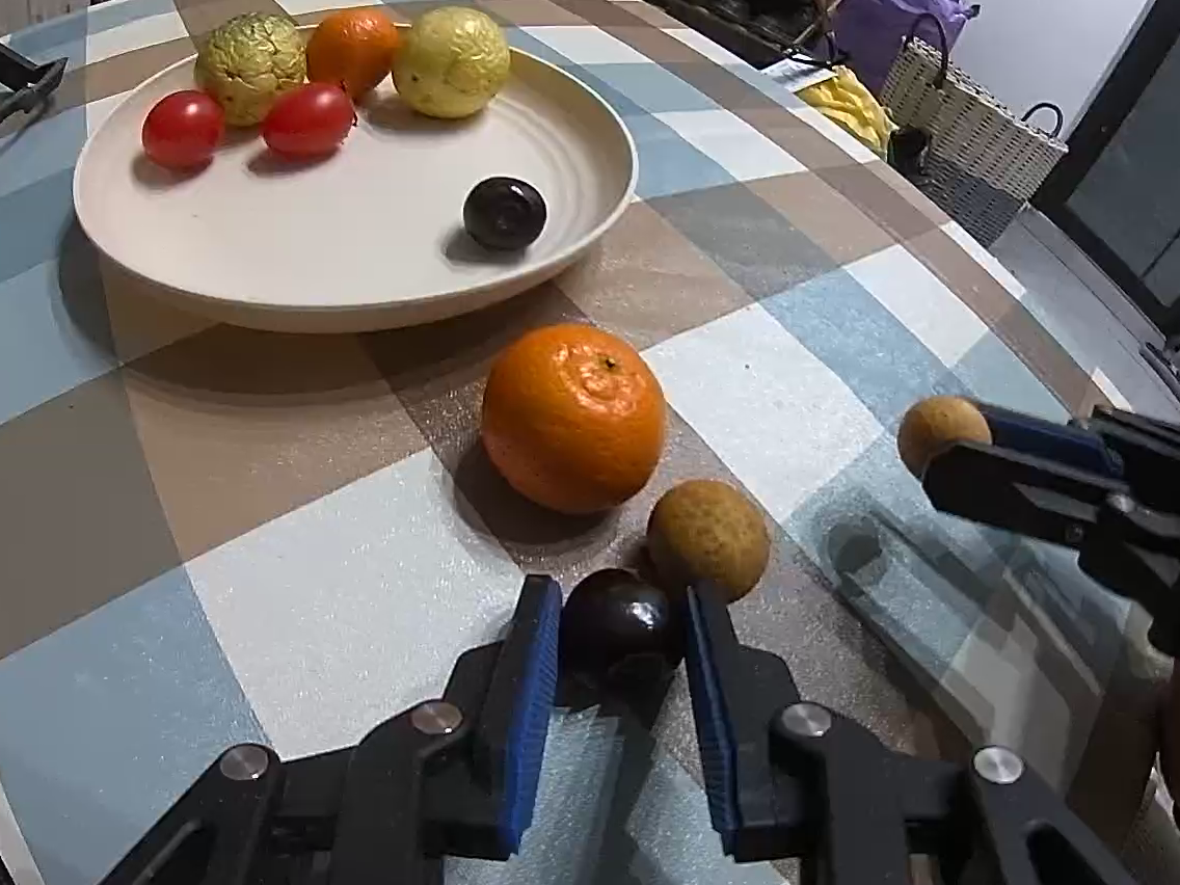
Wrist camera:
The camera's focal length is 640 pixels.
For a robot that picked up the orange seen at <572, 429>, which way would it carry it to reach the cream plate seen at <353, 241>, left or right in the frame? left
Given a 9.7 cm finger opening, is the orange seen at <572, 429> narrow enough? (yes/no) yes
Moving the small red tomato seen at <185, 124> toward the orange seen at <572, 429>: is that a move to the left or to the right in this view? right
Down or up: in the picture, where is the orange seen at <572, 429> compared with the cream plate seen at <353, 241>? down
Vertically in the frame, which direction is the orange seen at <572, 429> from the small red tomato seen at <185, 124>: down or up? down
